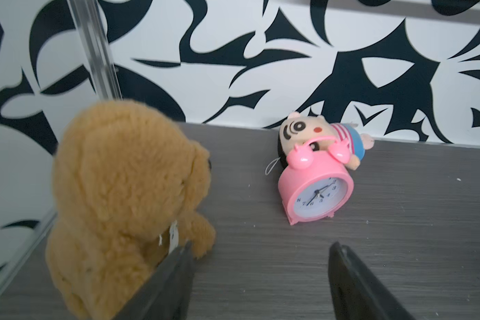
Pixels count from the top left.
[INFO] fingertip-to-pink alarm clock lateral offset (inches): right 3.2
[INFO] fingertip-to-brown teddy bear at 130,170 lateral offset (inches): left 3.3
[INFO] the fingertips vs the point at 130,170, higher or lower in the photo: lower
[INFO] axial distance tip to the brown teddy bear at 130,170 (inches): 2.4
